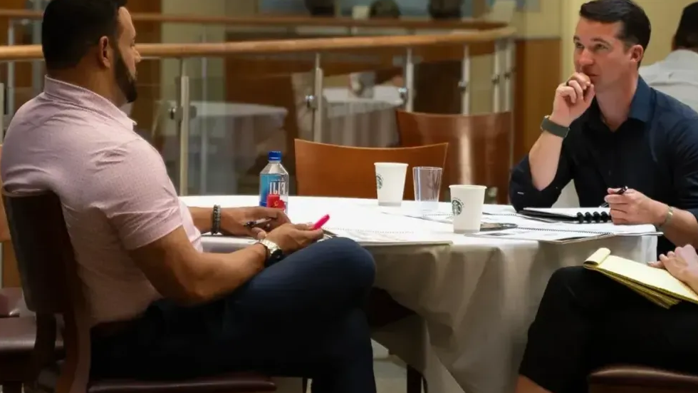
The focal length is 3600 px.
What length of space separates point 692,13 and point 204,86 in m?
2.12

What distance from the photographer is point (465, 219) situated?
788 centimetres

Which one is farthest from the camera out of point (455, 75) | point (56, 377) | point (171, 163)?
point (455, 75)

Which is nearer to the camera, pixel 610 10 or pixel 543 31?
pixel 610 10

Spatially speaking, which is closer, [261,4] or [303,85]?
[303,85]

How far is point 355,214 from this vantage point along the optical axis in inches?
339

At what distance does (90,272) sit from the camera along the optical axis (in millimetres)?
7199

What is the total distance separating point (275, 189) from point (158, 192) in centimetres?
154

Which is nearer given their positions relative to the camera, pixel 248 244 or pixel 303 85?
pixel 248 244

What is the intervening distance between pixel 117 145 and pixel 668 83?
5.03 meters

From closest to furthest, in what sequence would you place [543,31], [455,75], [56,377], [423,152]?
[56,377] < [423,152] < [455,75] < [543,31]

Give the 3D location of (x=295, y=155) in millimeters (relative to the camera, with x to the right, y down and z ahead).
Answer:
(-155, -119, 10535)

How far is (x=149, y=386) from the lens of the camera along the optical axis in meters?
7.07

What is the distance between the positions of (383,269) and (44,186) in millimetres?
922

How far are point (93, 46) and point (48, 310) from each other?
55cm

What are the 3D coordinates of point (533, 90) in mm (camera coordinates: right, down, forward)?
(1152, -664, 22509)

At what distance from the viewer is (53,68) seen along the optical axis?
7.35m

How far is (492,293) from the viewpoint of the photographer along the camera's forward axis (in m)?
7.69

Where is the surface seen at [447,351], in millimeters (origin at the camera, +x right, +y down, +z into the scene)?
(215, 338, 7824)

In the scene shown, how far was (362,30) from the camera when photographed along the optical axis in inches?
882

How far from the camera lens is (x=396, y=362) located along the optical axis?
13.1 meters

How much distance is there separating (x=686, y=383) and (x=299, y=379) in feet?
3.31

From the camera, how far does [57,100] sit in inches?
285
